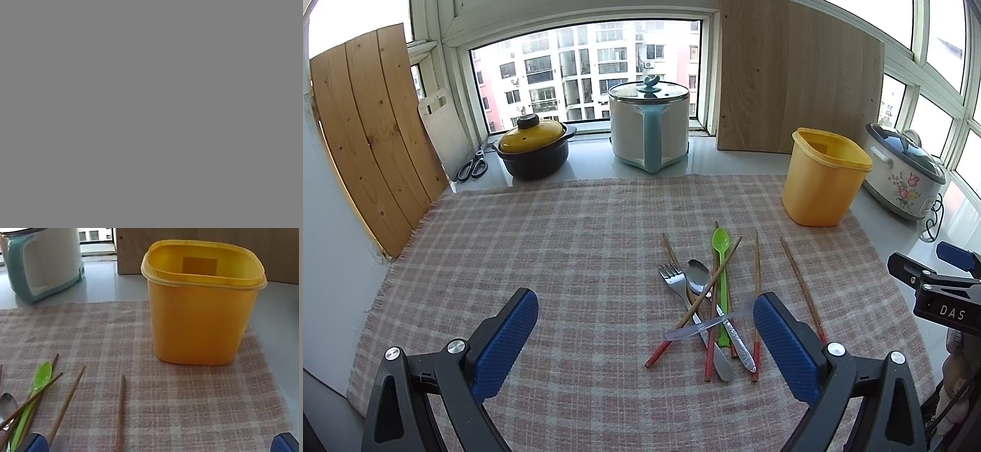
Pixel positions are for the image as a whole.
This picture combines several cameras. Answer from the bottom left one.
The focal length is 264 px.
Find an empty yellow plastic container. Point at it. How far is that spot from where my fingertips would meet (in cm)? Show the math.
Where the fingertips would meet: pixel (163, 431), depth ≈ 12.9 cm
Empty yellow plastic container: pixel (203, 300), depth ≈ 27.9 cm
Forward = object depth - fingertip depth = 27.9 - 12.9 = 15.0 cm
Right of the fingertips ≈ 4.5 cm
Down from the fingertips ≈ -9.9 cm
Total distance = √(forward² + right² + down²) = √(15.0² + 4.5² + (-9.9)²) = 18.5 cm
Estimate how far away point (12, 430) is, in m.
0.271
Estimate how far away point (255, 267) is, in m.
0.308
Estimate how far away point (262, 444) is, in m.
0.278
